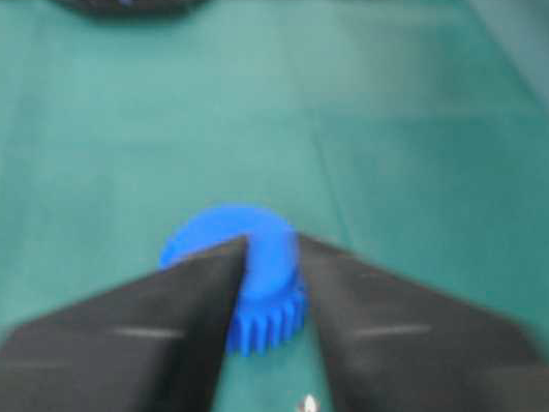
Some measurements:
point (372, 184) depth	47.5 cm
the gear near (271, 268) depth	37.2 cm
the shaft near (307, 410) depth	30.4 cm
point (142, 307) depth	9.7 cm
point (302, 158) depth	49.2 cm
